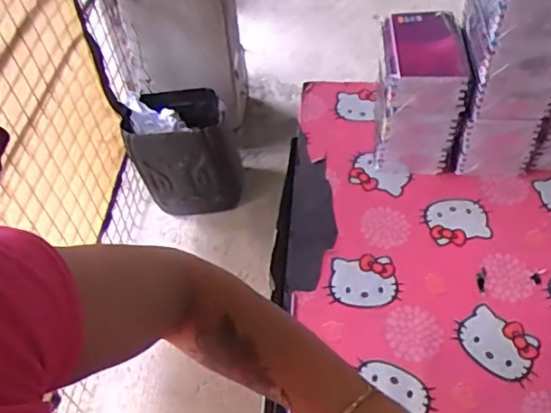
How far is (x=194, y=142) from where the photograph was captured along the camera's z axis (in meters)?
1.71

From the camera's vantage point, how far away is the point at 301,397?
1.469ft

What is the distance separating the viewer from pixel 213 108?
6.010 ft

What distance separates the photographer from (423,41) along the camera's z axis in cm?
73.5

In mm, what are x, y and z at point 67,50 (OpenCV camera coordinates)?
(-509, -383, 1422)

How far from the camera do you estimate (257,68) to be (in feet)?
8.88

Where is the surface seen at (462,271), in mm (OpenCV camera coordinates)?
(229, 80, 713)

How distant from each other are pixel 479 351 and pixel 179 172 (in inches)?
49.23

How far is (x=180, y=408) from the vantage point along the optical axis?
1.58 metres

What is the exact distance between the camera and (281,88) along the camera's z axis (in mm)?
2348

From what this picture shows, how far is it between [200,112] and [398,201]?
1177mm

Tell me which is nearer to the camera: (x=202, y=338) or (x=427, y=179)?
(x=202, y=338)

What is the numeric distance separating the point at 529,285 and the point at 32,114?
106.9 cm

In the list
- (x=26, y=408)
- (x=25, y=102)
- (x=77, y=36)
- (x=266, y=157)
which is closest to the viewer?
(x=26, y=408)

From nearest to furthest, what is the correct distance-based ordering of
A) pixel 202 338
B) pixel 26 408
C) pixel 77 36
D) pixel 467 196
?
pixel 26 408 < pixel 202 338 < pixel 467 196 < pixel 77 36

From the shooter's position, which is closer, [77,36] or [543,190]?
[543,190]

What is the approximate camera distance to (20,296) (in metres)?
0.29

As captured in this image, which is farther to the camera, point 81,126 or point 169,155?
point 169,155

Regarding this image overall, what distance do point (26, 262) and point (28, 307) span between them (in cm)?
2.7

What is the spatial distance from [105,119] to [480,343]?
1313 millimetres

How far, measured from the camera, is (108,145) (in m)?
1.73

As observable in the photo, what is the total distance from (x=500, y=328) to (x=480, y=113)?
259 mm

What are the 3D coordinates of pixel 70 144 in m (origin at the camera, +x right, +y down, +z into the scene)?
(-0.521, -0.157, 1.476)
